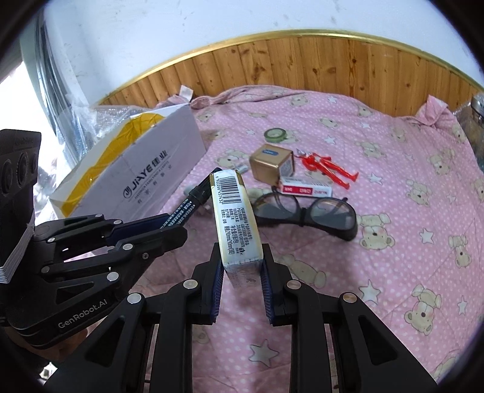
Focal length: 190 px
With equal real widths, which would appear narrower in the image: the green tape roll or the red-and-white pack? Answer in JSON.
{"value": "the green tape roll"}

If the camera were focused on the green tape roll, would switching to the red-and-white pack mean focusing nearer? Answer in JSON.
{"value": "yes"}

